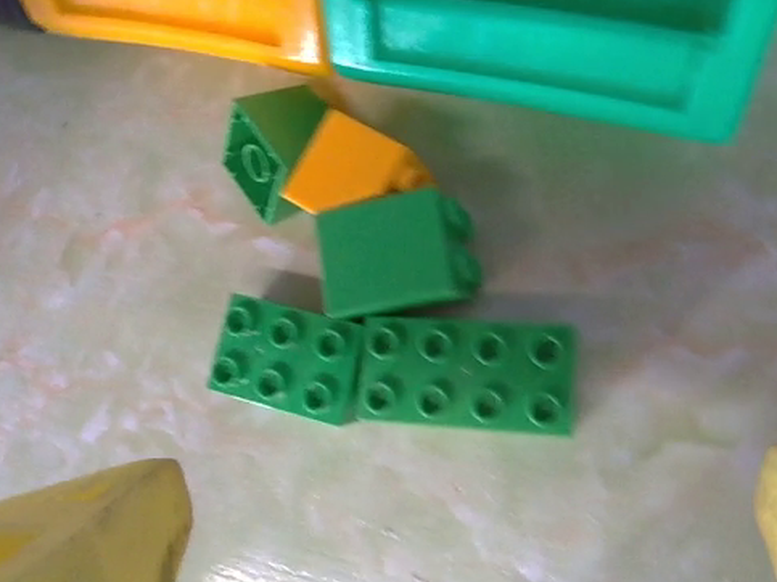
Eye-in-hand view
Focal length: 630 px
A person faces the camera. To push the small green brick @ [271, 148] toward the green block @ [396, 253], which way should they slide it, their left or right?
left
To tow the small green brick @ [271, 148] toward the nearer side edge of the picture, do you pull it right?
no
